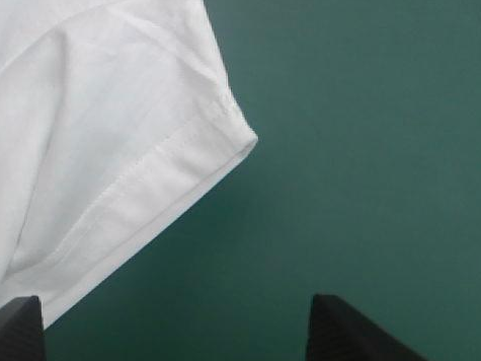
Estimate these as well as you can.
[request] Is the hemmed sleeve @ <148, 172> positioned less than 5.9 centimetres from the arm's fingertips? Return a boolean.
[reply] False
